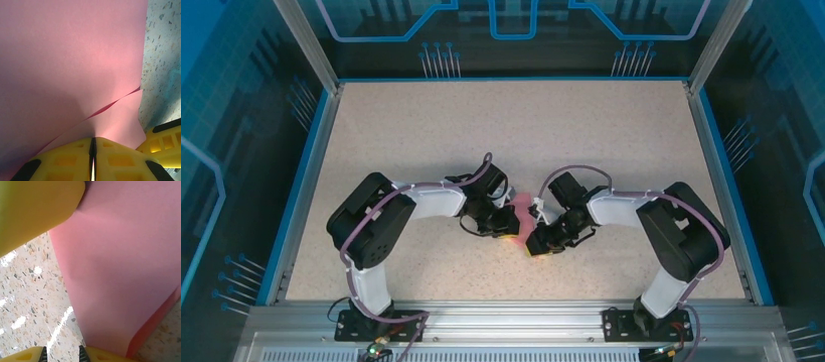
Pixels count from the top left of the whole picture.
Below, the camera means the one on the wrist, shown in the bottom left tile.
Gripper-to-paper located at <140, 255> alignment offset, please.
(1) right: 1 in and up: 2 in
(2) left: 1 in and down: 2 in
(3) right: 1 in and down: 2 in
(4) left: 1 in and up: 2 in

1

